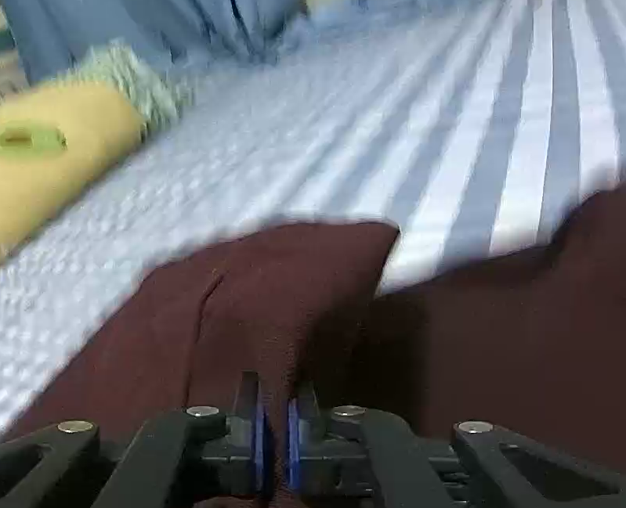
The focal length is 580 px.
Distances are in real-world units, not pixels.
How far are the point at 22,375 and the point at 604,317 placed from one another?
1.428 feet

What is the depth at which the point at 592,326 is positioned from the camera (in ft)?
0.813

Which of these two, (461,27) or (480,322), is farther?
(461,27)

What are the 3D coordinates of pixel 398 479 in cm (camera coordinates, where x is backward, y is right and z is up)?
(-7.5, 1.2, -3.1)

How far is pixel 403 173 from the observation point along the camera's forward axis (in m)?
0.517

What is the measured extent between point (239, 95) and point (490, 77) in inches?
21.54

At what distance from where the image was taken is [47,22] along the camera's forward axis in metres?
1.603

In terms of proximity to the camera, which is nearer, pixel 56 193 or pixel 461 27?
pixel 56 193

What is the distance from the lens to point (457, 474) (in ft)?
0.278

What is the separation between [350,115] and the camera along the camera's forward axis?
713 mm

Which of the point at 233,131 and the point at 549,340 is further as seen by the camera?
the point at 233,131

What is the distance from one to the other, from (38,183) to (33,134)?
3.96 inches

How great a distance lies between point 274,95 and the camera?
96.8 centimetres

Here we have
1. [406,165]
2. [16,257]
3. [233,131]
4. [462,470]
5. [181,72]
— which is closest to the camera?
[462,470]

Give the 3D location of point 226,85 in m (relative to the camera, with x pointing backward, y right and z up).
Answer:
(-1.226, -0.187, 0.366)

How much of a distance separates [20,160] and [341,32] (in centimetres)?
75.5

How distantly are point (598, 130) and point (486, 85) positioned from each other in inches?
8.55

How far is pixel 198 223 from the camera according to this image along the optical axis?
23.33 inches

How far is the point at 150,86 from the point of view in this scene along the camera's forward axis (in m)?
1.052

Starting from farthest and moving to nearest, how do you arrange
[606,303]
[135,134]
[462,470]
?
[135,134]
[606,303]
[462,470]

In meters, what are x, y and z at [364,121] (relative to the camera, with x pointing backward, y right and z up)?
(-0.682, 0.062, 0.157)

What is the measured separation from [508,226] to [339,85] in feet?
1.807

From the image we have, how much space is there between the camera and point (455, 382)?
239 mm
